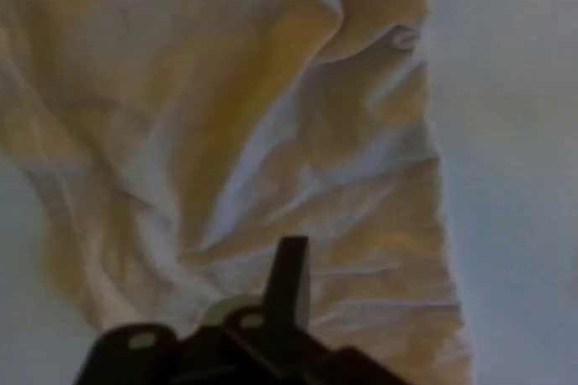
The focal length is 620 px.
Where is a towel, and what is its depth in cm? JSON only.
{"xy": [193, 7], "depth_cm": 32.3}
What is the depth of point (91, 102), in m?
0.361
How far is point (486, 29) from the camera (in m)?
0.317
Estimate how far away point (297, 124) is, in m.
0.354
